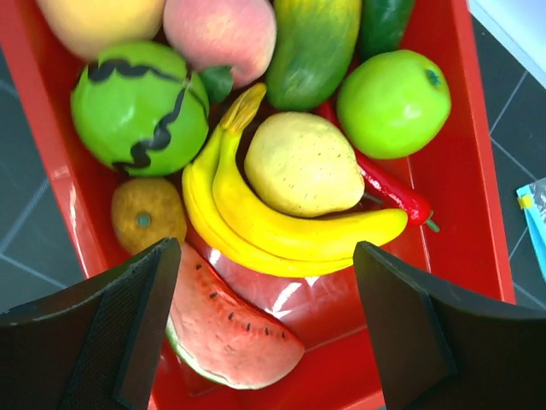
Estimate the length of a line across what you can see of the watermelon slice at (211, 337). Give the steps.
Physical size ≈ 6.3 cm
Edge pixels: (189, 364), (243, 300)
Apparent size = √((243 − 189)² + (364 − 300)²) = 84 px
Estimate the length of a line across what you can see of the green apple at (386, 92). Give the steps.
Physical size ≈ 7.5 cm
Edge pixels: (365, 62), (424, 146)
Apparent size = √((424 − 365)² + (146 − 62)²) = 103 px
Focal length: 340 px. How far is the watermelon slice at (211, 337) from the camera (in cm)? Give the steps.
Distance = focal length × physical size / apparent size = 340 × 6.3 / 84 = 25.5 cm
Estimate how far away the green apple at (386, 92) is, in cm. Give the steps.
Distance = focal length × physical size / apparent size = 340 × 7.5 / 103 = 24.8 cm
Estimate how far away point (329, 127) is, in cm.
23.0
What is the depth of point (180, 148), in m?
0.205
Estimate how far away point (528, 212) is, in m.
0.358
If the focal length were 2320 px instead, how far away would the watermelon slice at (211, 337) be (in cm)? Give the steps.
Distance = focal length × physical size / apparent size = 2320 × 6.3 / 84 = 174.0 cm
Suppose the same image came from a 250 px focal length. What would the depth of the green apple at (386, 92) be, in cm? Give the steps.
Distance = focal length × physical size / apparent size = 250 × 7.5 / 103 = 18.2 cm
